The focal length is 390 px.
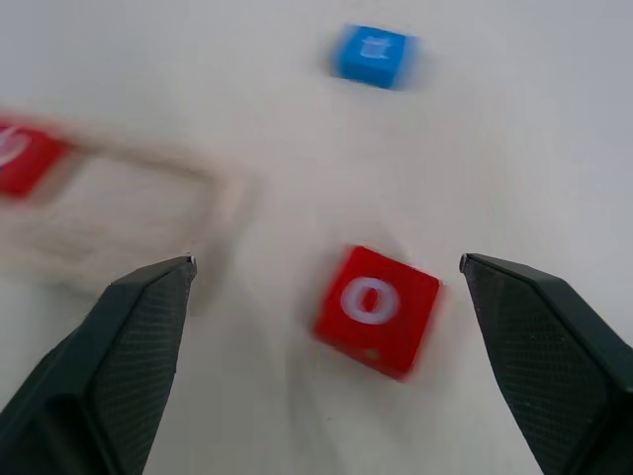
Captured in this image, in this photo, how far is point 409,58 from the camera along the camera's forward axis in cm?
18.4

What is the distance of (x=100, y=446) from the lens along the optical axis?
0.192 feet

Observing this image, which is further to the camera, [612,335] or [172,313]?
[172,313]

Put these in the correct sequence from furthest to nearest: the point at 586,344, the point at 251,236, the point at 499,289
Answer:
the point at 251,236, the point at 499,289, the point at 586,344

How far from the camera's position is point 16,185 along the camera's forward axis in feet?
0.463

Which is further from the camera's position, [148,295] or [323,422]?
[323,422]

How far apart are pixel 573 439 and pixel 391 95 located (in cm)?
14.8

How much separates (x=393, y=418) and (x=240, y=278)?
0.061 meters

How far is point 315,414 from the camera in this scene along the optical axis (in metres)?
0.109

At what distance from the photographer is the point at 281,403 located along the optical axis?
0.110m

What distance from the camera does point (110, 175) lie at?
0.150 m

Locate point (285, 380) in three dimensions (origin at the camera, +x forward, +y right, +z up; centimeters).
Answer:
(11.3, -0.7, -4.1)

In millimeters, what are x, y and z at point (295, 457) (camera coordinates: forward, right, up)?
(104, -4, -59)

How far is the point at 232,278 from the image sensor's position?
126 mm

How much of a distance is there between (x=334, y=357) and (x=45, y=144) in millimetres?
135

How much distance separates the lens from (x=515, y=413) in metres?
0.081

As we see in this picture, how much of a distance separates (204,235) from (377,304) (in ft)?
0.208

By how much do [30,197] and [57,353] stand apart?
0.113 meters

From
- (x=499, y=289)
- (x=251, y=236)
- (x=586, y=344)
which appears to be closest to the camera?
(x=586, y=344)

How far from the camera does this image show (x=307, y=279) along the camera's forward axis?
0.128 metres

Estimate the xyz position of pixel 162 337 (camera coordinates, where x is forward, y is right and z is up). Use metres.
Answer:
(0.081, -0.031, -0.021)

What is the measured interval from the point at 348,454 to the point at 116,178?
126mm
